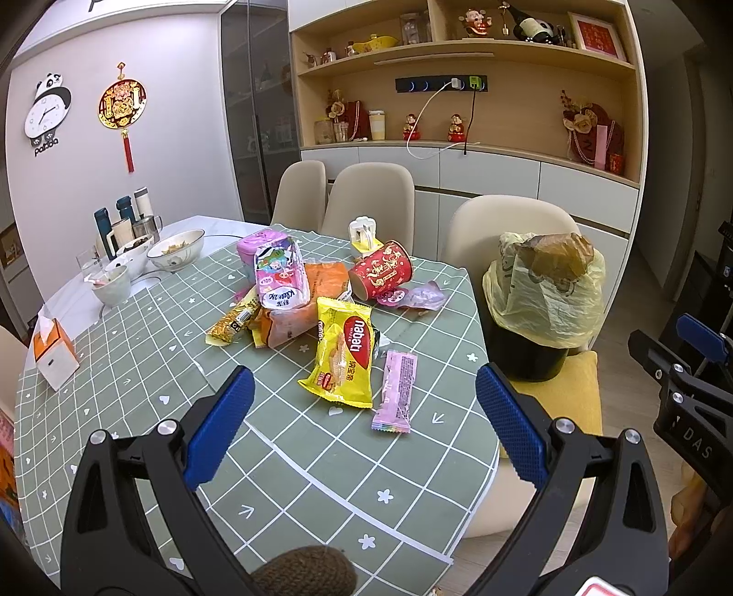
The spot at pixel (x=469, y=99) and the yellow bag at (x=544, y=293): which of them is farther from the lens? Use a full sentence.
Of the spot at pixel (x=469, y=99) and the yellow bag at (x=544, y=293), the camera is farther from the spot at pixel (x=469, y=99).
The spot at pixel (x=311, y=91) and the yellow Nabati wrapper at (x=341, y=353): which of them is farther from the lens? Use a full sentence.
Of the spot at pixel (x=311, y=91) and the yellow Nabati wrapper at (x=341, y=353), the camera is farther from the spot at pixel (x=311, y=91).
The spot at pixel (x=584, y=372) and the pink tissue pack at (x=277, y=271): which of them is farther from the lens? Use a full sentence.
Of the spot at pixel (x=584, y=372) and the pink tissue pack at (x=277, y=271), the camera is farther from the spot at pixel (x=584, y=372).
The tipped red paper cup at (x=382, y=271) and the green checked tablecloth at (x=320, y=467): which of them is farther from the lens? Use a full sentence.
Of the tipped red paper cup at (x=382, y=271) and the green checked tablecloth at (x=320, y=467), the camera is farther from the tipped red paper cup.
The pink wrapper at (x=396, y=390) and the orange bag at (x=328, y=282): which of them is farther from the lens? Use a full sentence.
Of the pink wrapper at (x=396, y=390) and the orange bag at (x=328, y=282), the camera is farther from the orange bag.
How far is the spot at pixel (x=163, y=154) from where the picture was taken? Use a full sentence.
Relative to the camera, the spot at pixel (x=163, y=154) sits at a depth of 143.9 cm.
